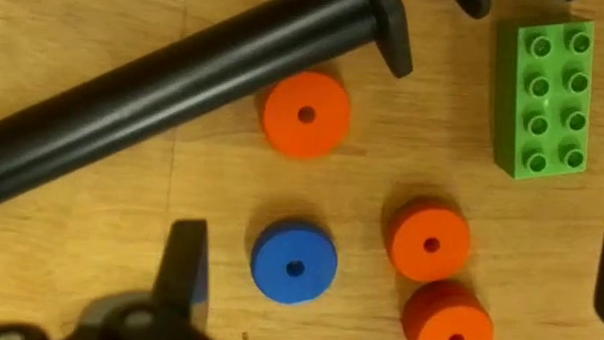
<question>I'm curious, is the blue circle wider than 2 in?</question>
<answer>no</answer>
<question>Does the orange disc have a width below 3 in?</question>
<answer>yes</answer>
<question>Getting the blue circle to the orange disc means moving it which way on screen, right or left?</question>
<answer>right</answer>
